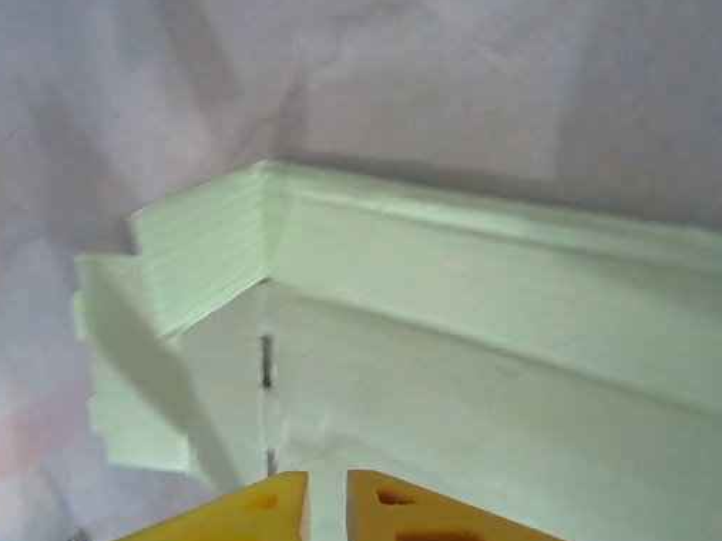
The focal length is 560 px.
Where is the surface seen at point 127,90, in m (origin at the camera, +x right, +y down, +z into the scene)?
(-0.081, -0.063, 0.190)

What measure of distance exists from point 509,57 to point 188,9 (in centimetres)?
9.9

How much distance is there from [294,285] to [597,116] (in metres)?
0.094

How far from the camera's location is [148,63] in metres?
0.180

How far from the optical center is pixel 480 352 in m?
0.140

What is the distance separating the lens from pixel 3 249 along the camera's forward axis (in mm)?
279

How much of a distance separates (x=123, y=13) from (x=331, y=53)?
0.284ft

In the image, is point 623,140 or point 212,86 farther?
point 212,86

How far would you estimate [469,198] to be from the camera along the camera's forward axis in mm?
132

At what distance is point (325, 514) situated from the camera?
0.621 feet

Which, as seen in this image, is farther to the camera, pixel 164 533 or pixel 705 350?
pixel 705 350

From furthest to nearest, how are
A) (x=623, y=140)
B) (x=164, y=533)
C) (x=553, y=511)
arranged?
(x=553, y=511), (x=623, y=140), (x=164, y=533)

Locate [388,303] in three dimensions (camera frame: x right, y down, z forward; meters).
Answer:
(0.007, 0.009, 0.152)

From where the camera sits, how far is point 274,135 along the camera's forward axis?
159mm

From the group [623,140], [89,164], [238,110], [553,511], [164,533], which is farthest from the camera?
[89,164]

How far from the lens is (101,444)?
27.3 centimetres

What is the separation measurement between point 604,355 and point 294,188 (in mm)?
90

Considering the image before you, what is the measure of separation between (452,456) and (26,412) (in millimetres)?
285

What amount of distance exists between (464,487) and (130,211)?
152 mm

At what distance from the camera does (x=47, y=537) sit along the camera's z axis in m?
0.358

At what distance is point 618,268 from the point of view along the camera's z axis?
11.8 cm

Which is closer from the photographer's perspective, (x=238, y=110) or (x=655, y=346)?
(x=655, y=346)

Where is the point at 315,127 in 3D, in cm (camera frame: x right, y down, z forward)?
(-1.2, -3.8, 15.0)
